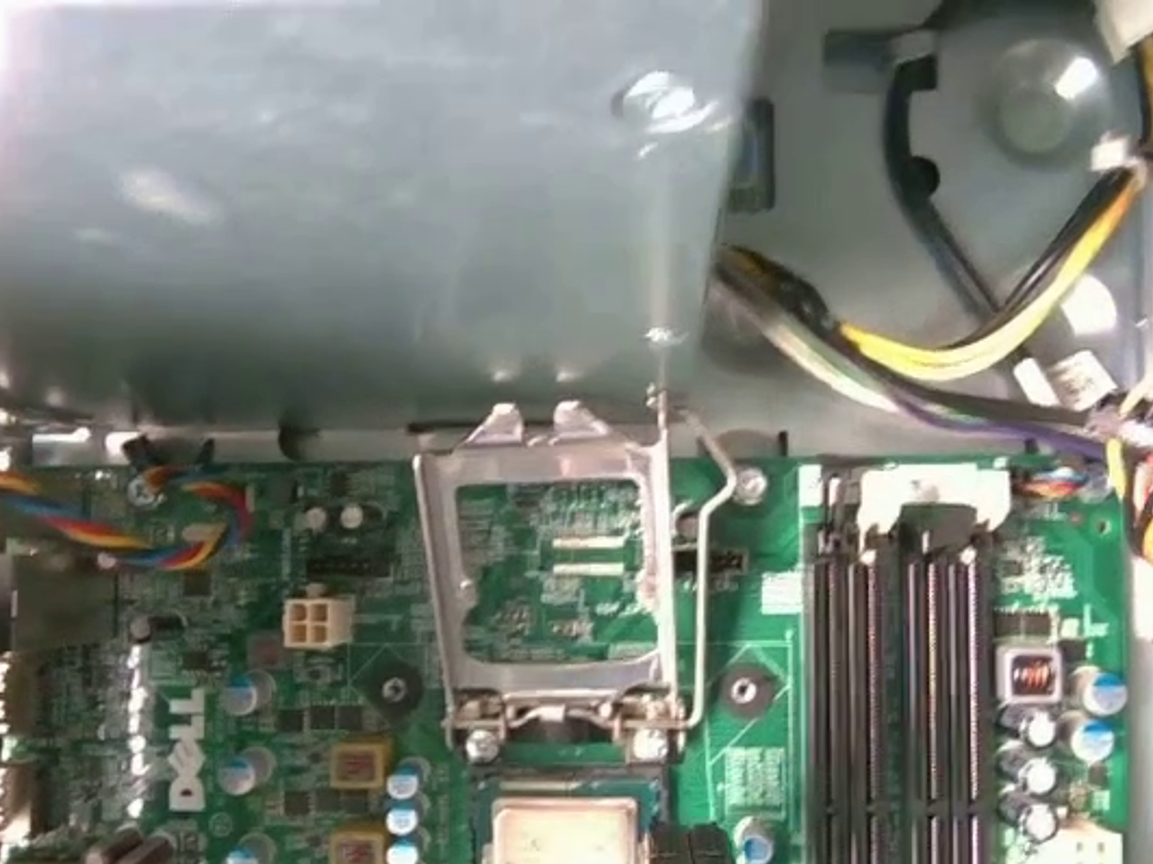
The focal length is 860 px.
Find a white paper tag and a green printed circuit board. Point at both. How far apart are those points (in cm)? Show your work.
White paper tag: at (1084, 380), depth ≈ 19.0 cm
Green printed circuit board: at (315, 826), depth ≈ 18.6 cm
Offset across the image ≈ 19.5 cm
Depth offset = 19.0 - 18.6 = 0.4 cm
Total distance = √(offset across the image² + depth offset²) = √(19.5² + 0.4²) = 19.5 cm
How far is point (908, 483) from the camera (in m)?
0.179
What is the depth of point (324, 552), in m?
0.184
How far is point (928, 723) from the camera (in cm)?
17.6
